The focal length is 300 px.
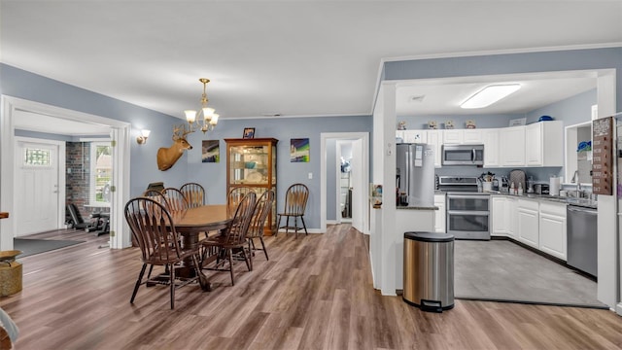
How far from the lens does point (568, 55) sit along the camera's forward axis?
2.81m

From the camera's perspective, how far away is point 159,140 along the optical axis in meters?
5.83

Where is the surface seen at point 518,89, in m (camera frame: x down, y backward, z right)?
(-1.16, -4.09, 2.84)

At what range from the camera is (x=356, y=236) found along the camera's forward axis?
5773mm

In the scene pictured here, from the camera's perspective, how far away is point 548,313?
8.55 feet

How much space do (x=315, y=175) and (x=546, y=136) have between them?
4019 mm

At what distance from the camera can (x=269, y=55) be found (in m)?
3.10

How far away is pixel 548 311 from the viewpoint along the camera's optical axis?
8.68 ft

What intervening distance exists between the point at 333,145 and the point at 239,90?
3.44m

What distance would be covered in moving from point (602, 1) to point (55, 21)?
13.5 feet

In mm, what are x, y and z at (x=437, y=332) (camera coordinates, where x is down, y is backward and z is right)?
(1205, -2299, 974)

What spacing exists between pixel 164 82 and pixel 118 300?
8.69ft

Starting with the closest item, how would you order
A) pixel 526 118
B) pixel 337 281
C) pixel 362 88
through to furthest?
1. pixel 337 281
2. pixel 362 88
3. pixel 526 118

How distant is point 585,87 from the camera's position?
4.08m

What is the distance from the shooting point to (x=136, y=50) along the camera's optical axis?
2.94 meters

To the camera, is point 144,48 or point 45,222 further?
point 45,222

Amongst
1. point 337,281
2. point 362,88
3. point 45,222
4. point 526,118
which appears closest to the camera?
point 337,281

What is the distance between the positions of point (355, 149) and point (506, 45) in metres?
4.01

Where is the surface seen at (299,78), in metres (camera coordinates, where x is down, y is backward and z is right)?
(-1.23, -3.82, -0.14)

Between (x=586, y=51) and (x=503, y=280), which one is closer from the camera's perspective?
(x=586, y=51)

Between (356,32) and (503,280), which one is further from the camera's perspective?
(503,280)

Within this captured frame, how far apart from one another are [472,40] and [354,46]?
3.44 ft

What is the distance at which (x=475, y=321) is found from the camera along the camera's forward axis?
2.47m
